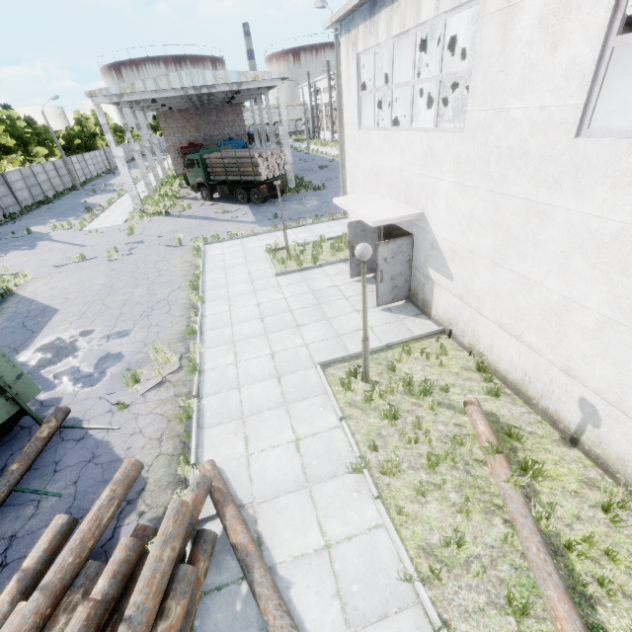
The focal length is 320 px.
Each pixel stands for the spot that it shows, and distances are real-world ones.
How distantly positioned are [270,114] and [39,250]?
23.2m

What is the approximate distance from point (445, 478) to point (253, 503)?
3338 millimetres

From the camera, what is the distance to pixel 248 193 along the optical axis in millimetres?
24609

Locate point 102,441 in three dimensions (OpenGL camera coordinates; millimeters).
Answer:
(-4710, -2773, -6961)

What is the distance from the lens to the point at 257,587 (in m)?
4.27

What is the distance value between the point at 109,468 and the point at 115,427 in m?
0.80

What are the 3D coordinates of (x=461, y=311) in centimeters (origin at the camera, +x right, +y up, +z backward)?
(369, 11, -800)

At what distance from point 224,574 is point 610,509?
19.6 feet

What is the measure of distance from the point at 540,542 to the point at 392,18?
11193 mm

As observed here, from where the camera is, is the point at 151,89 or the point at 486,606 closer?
the point at 486,606

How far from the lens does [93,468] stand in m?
6.42

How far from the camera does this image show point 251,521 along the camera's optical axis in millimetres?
5266

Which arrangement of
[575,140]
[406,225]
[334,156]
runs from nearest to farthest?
[575,140] → [406,225] → [334,156]

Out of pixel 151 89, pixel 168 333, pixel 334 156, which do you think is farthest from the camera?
pixel 334 156

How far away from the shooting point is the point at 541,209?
5.31 m

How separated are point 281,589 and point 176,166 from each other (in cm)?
4878

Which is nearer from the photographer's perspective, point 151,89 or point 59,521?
point 59,521

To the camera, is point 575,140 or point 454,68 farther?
point 454,68

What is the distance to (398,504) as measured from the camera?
207 inches

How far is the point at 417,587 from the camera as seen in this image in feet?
13.9

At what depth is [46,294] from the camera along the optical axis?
46.1 ft

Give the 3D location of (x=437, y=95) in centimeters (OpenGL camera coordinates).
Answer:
(274, 495, -709)

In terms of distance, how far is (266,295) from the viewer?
11891 mm
